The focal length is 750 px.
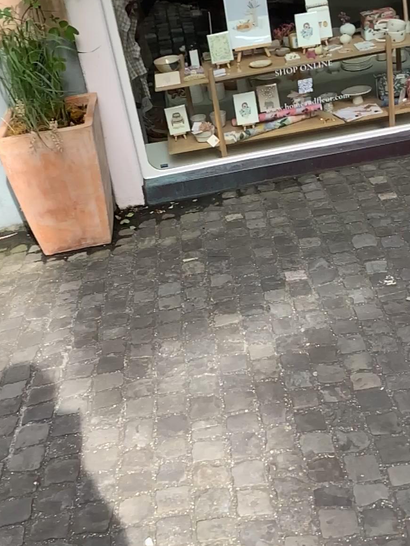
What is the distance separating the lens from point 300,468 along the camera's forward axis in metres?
2.07

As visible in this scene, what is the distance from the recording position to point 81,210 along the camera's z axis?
3386 millimetres

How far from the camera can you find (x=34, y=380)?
264 cm

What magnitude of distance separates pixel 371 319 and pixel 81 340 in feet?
3.48

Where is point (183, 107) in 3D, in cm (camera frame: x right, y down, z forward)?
(-12, -93, 417)

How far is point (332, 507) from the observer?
1.94 m

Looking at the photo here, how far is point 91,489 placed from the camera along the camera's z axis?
6.90 ft

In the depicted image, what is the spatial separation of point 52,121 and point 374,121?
175 centimetres

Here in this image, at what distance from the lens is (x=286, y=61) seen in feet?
12.8

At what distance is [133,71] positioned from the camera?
14.8 feet

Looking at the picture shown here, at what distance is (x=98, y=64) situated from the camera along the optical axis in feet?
13.5

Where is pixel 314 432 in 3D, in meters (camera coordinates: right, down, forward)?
(0.31, 0.46, 2.19)

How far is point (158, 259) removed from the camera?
3.31 m

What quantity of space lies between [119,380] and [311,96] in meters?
2.33

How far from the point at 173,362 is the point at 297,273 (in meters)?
0.70

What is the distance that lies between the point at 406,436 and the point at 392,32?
2448 mm

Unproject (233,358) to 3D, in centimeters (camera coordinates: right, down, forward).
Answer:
(10, 29, 256)
